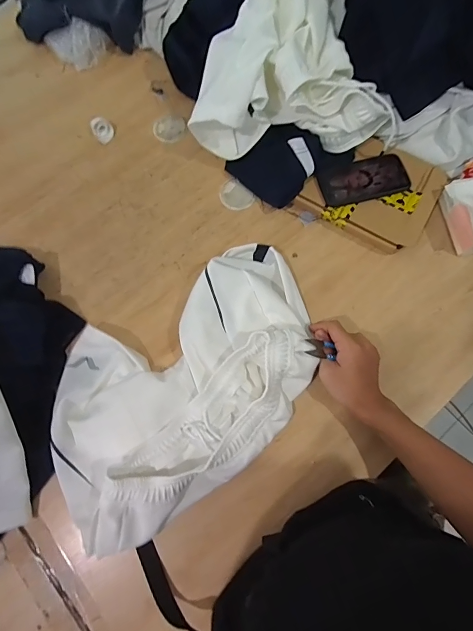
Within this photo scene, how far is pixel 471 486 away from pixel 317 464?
0.641 ft

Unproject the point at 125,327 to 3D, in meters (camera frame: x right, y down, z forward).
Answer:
(-0.185, 0.020, 0.604)

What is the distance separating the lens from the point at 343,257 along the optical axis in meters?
0.640

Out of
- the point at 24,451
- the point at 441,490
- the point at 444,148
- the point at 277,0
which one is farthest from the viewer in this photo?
the point at 444,148

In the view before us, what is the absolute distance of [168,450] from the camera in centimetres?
52.1

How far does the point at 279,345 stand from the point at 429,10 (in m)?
0.538

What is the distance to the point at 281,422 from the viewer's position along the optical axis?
1.787ft

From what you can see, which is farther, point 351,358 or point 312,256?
point 312,256

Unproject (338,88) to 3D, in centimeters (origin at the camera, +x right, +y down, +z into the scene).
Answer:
(15.8, -35.2, 56.1)

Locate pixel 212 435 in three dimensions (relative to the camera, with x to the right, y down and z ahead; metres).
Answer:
(-0.035, 0.176, 0.530)

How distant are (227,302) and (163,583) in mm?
405

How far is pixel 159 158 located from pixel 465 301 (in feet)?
2.010

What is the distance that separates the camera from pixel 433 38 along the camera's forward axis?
0.559m

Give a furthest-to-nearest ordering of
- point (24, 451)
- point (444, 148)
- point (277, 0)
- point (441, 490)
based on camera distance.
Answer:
point (444, 148), point (277, 0), point (24, 451), point (441, 490)

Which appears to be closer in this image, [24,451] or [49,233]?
[24,451]

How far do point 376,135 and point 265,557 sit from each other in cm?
70.8

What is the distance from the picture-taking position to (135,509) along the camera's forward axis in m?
0.492

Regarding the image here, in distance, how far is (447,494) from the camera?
44.1 cm

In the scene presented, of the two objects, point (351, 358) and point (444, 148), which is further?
point (444, 148)

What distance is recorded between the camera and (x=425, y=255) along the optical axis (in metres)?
0.628

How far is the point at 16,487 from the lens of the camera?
51.2cm

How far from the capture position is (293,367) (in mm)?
532

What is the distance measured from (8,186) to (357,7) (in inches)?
26.76
